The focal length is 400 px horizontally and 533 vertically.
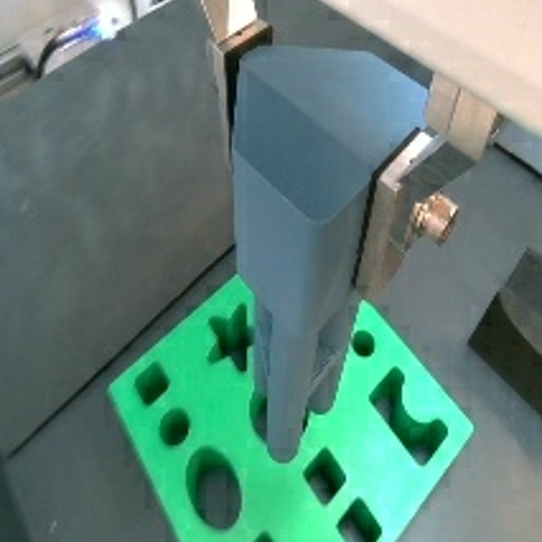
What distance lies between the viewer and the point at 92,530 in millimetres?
345

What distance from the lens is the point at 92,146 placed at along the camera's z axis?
337 millimetres

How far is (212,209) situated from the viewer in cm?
45.4

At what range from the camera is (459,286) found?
17.68 inches

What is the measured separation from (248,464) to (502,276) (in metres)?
0.336

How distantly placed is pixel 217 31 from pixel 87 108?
0.792 feet

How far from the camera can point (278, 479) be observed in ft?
1.029

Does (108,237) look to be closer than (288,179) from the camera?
No

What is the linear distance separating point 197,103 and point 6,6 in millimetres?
480

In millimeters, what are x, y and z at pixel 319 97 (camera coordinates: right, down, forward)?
(16, -42, 131)

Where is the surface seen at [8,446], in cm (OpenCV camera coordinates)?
(-24.6, 12.4, 37.2)

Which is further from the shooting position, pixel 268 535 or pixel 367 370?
pixel 367 370

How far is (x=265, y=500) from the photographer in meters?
0.307

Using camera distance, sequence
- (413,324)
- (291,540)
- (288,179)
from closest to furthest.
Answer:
(288,179)
(291,540)
(413,324)

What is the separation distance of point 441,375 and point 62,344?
0.372 metres

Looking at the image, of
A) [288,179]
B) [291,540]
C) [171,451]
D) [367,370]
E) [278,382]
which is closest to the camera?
[288,179]

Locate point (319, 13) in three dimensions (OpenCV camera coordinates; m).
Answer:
(0.061, -0.244, 0.509)

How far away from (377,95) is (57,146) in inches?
10.63

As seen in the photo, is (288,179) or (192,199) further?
(192,199)

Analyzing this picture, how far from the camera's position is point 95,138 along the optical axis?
33.8 centimetres

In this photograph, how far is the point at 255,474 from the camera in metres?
0.316

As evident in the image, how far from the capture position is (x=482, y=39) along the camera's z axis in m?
0.067

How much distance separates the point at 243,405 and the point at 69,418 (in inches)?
7.23
